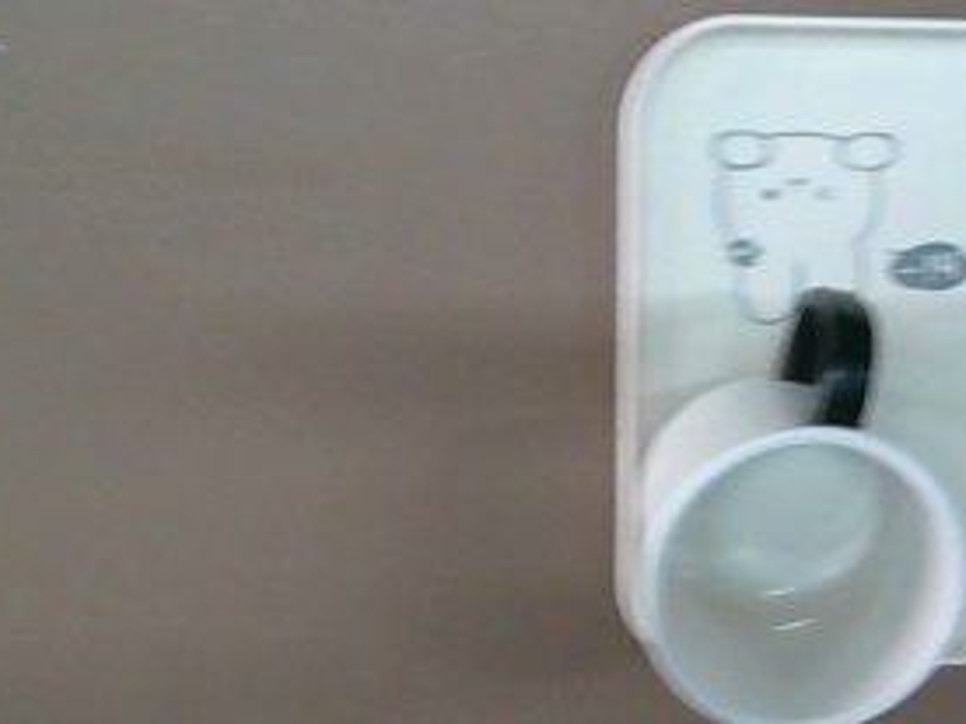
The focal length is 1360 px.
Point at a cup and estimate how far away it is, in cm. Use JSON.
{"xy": [803, 571], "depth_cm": 47.8}
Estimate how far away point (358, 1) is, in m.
0.41
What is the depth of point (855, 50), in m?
0.43
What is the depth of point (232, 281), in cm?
43.7
